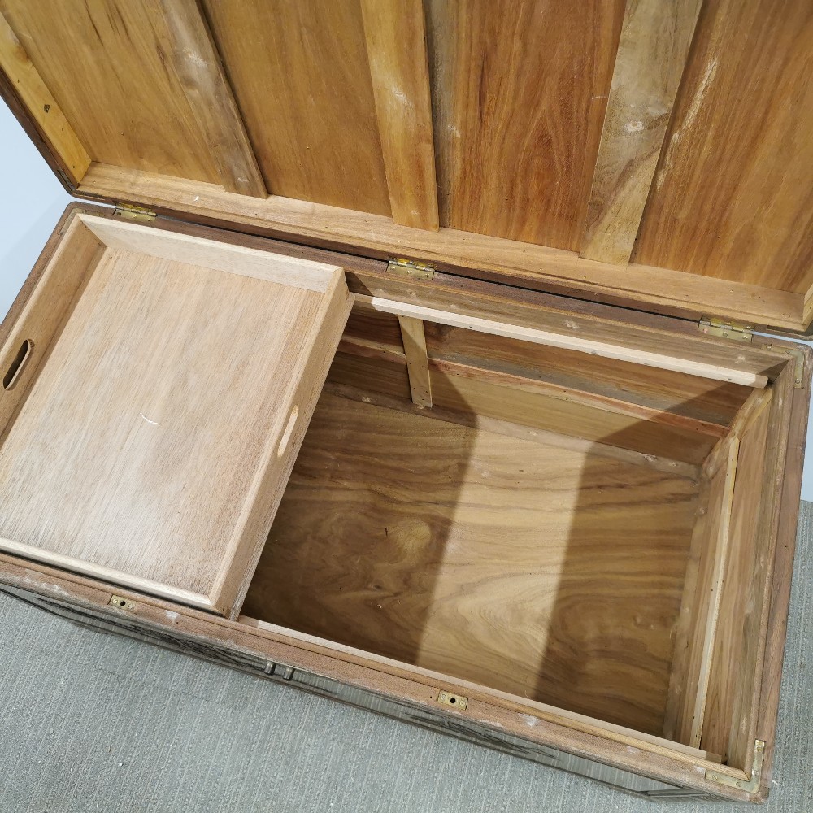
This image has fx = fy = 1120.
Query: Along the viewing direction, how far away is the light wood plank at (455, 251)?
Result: 4.9 ft.
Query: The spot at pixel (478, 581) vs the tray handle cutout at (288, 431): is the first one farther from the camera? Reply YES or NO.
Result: YES.
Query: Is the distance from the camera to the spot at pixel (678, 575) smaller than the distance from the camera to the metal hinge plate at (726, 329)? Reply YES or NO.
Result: NO.
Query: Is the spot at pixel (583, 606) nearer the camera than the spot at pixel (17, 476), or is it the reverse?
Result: The spot at pixel (17, 476).
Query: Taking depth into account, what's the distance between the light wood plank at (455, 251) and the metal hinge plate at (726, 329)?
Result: 1.2 ft.
